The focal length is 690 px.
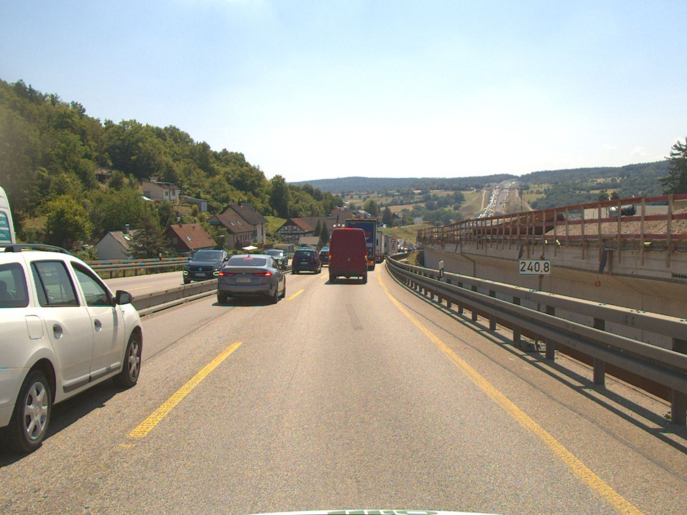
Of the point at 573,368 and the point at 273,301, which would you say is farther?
the point at 273,301

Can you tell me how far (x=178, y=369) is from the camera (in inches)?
359

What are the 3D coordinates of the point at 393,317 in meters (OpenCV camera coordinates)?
(1.20, 1.38, 16.77)

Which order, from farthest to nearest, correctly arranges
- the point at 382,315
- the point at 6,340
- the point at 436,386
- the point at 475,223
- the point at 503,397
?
the point at 475,223 → the point at 382,315 → the point at 436,386 → the point at 503,397 → the point at 6,340

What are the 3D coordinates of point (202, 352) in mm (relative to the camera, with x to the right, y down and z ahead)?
(-2148, 1391, 10591)

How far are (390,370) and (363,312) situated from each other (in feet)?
28.1

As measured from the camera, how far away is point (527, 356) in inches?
413

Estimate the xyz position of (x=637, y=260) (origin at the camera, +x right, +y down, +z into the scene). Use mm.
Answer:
(9216, 92, 21670)

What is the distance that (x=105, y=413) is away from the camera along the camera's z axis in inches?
257

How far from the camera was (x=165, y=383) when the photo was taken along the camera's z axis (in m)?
8.13

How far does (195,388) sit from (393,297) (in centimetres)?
1688

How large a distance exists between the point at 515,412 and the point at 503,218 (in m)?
32.5

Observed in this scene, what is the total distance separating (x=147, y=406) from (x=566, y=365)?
5782 mm

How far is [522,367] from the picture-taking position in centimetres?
956

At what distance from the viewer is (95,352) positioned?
261 inches

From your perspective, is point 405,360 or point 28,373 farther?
point 405,360

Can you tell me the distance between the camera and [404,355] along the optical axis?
1047cm

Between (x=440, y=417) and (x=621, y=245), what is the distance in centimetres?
1791

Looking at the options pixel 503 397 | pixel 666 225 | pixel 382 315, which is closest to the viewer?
pixel 503 397

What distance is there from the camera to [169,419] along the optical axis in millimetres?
6256

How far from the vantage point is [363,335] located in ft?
42.3

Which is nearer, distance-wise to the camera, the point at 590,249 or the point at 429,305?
the point at 429,305

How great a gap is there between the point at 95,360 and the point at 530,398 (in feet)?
14.7
